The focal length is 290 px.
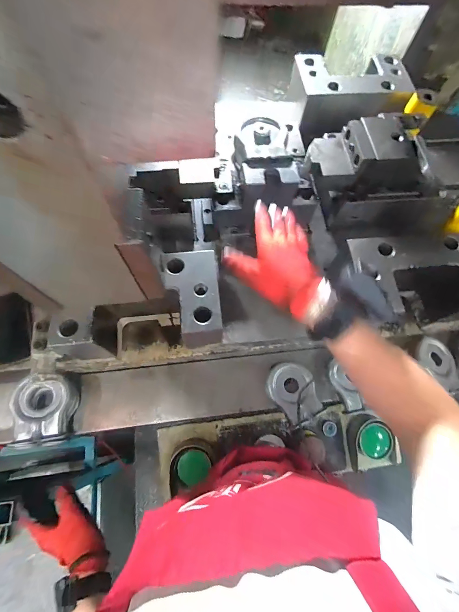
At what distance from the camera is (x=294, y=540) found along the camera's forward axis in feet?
0.746

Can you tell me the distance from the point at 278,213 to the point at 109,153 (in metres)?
0.322

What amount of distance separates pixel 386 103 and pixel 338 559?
77.7cm

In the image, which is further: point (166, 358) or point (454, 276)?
point (166, 358)

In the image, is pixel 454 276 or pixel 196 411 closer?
pixel 454 276

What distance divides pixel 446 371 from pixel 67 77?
0.734 meters

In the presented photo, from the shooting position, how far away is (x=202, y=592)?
20.6 cm

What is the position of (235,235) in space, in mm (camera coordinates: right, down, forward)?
(11, -136, 561)

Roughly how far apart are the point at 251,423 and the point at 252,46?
66.93 inches

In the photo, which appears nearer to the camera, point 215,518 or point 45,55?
point 45,55

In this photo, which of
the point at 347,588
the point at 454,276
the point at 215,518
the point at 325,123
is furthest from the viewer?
the point at 325,123

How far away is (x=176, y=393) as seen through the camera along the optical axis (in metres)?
0.600

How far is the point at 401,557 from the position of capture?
214mm

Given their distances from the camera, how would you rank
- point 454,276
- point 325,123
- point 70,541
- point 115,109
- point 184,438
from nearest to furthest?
point 115,109 → point 70,541 → point 454,276 → point 184,438 → point 325,123

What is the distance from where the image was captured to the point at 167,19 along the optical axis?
0.287 feet

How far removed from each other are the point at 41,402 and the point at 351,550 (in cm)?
54.4

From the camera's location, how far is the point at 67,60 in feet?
0.302

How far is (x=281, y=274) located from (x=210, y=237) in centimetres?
26.4

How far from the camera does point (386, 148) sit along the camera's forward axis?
48.6cm

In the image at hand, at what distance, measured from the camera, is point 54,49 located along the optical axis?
0.291ft

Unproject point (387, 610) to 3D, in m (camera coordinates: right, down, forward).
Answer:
(0.091, 0.175, 0.166)

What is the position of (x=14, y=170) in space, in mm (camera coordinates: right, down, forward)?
(-98, -62, 131)

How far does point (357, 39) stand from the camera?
2.953 ft
